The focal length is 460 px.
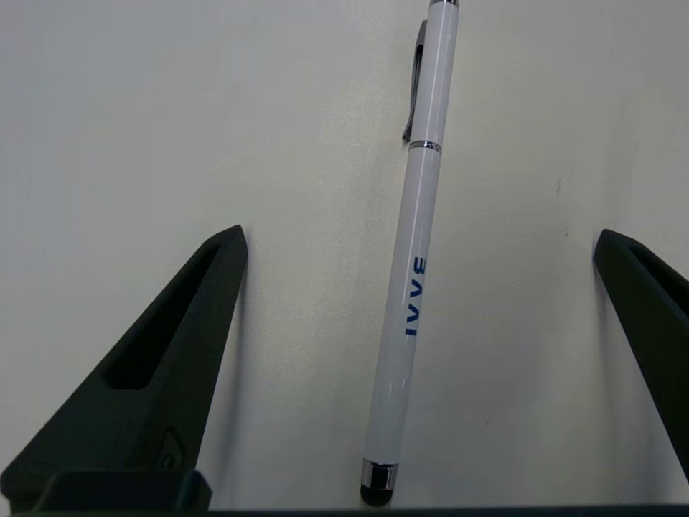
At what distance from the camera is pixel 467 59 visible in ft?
0.451

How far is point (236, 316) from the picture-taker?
130 millimetres

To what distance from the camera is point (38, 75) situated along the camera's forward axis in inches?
5.80

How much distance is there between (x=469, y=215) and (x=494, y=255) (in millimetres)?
14

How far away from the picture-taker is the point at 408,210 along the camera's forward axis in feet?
0.424

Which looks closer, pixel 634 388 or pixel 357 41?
pixel 634 388

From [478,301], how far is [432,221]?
0.084 feet

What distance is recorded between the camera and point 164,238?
0.444 ft

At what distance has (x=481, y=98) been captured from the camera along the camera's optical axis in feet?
0.442

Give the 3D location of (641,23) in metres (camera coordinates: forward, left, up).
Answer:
(0.135, -0.092, 0.073)

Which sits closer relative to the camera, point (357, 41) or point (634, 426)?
point (634, 426)

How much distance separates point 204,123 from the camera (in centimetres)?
14.0

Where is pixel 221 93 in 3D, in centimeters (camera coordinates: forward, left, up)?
(14.2, 3.6, 4.9)

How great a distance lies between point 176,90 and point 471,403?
124mm

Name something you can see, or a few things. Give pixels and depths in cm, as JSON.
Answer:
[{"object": "pen", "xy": [412, 280], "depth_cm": 12.5}]

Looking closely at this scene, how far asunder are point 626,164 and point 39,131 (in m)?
0.172

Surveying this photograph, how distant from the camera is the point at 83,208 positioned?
13.9 cm
